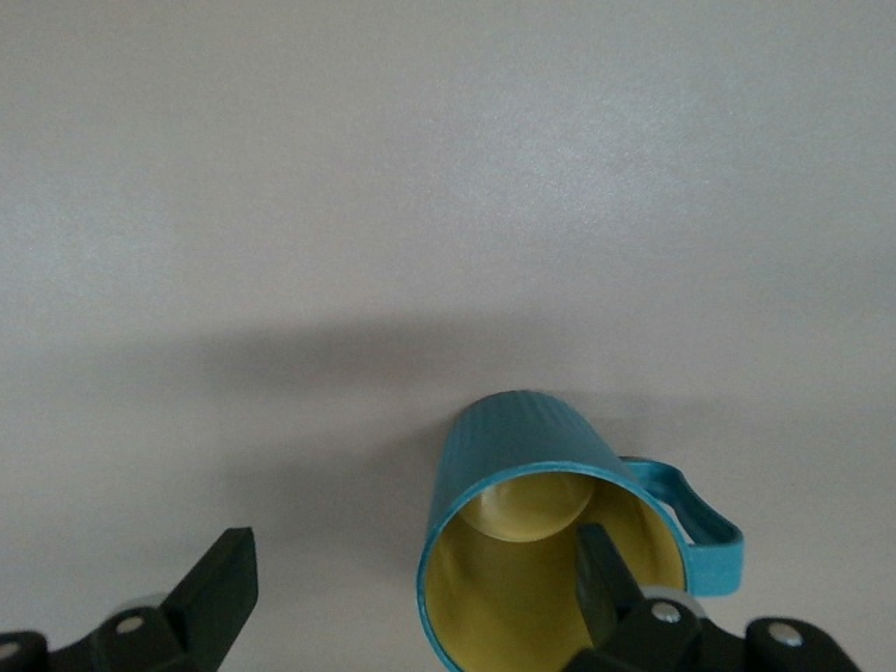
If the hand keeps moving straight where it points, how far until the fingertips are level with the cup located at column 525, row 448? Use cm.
0.7 cm.
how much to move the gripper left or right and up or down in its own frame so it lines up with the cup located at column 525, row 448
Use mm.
Shift 34 mm to the right and 25 mm up.
